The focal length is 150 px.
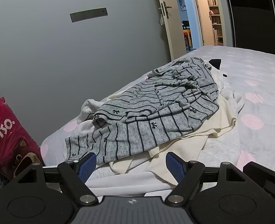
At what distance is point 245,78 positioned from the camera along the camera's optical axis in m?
0.502

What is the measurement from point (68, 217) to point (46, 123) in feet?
4.208

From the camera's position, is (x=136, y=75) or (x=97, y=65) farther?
(x=136, y=75)

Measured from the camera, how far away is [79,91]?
49.66 inches

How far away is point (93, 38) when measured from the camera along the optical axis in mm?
1218

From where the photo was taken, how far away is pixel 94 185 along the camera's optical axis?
0.216 meters

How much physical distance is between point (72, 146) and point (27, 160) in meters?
0.657

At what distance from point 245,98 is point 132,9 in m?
1.579

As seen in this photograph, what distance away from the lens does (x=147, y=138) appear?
0.874 feet

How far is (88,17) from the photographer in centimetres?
112.6

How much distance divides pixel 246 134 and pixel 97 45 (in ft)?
4.447

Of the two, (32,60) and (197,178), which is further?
(32,60)

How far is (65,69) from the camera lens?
1.119m

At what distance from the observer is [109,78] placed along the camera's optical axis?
4.774 feet

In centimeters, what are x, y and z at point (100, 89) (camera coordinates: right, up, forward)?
(-36.1, 21.6, 141.2)

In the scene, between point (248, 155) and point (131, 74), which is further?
point (131, 74)

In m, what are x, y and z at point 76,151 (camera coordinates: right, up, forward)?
(-0.152, -0.096, 0.341)
